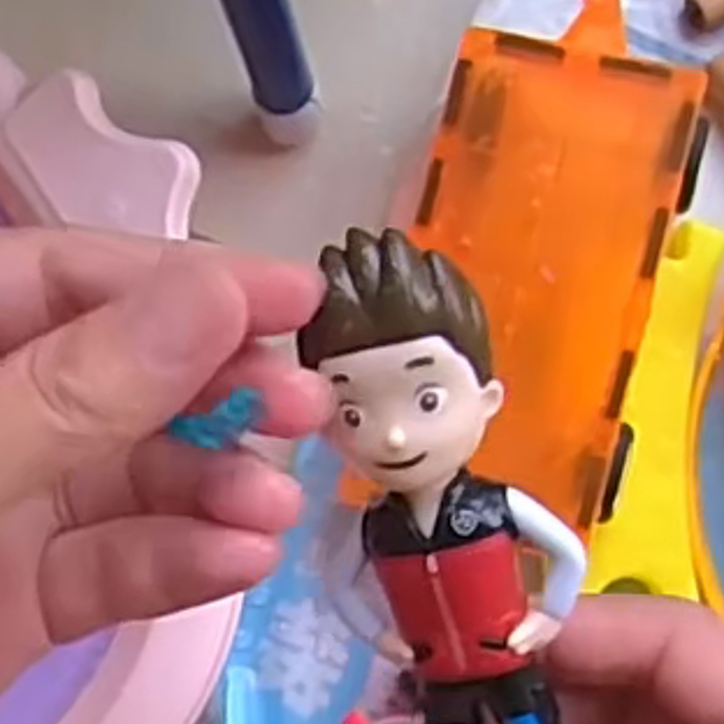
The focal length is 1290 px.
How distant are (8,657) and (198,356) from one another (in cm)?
7.0

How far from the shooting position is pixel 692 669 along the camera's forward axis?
0.214 metres

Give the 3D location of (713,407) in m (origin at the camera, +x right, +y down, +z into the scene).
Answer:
(0.118, 0.015, 0.428)

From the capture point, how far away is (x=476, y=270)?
390 mm

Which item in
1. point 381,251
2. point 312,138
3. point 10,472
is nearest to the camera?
point 10,472

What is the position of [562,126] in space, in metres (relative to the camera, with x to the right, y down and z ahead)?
(0.060, -0.071, 0.385)

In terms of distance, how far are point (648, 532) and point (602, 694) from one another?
188mm

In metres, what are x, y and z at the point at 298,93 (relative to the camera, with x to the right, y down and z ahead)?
(-0.020, -0.083, 0.403)

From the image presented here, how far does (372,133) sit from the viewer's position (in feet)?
1.406

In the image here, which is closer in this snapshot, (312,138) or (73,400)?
(73,400)

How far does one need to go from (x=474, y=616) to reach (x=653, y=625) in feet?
0.110

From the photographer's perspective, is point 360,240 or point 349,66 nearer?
point 360,240

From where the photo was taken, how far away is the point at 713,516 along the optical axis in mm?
428

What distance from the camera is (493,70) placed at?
391 millimetres

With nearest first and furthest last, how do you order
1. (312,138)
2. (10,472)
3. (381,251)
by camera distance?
1. (10,472)
2. (381,251)
3. (312,138)

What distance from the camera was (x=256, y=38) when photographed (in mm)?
372

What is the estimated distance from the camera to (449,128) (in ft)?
1.293

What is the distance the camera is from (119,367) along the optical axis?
18.1 centimetres

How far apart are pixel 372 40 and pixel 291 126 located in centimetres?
4.2

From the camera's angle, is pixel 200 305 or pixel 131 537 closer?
pixel 200 305

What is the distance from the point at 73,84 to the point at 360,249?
0.167 meters

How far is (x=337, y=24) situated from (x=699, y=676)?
29.0cm

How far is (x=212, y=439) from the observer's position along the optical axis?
0.189 metres
